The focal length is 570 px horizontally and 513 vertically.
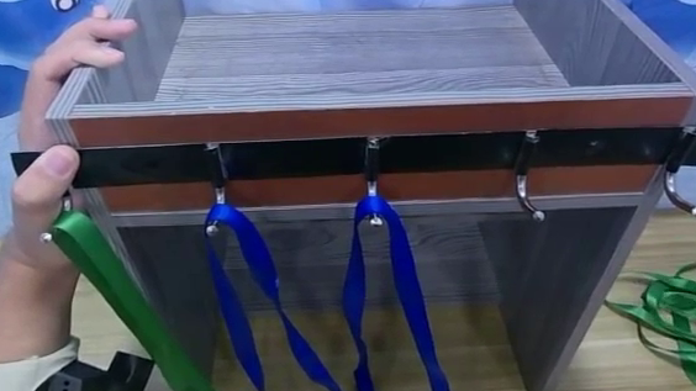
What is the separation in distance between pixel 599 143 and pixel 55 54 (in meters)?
0.29

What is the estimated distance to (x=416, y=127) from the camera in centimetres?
27.6

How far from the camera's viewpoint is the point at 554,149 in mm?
300

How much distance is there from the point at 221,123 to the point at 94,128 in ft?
0.20

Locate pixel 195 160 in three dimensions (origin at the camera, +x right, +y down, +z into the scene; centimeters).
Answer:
(-7.9, -2.0, 29.7)

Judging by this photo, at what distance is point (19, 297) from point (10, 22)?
0.923 feet

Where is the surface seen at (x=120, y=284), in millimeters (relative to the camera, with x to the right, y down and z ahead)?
(-127, 54, 328)

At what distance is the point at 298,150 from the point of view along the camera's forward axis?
29.8 centimetres

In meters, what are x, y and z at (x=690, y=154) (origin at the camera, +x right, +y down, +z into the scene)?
(0.176, -0.024, 0.301)

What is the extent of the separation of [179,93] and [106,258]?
15.1 cm

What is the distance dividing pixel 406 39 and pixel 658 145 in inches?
8.35

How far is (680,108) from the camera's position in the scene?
28.2cm

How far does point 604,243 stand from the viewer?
0.39 m

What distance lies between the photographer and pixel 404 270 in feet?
1.11

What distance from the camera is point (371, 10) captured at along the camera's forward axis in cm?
50.6

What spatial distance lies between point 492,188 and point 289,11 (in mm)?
287

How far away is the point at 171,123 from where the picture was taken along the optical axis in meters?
0.27

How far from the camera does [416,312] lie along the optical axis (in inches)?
14.58
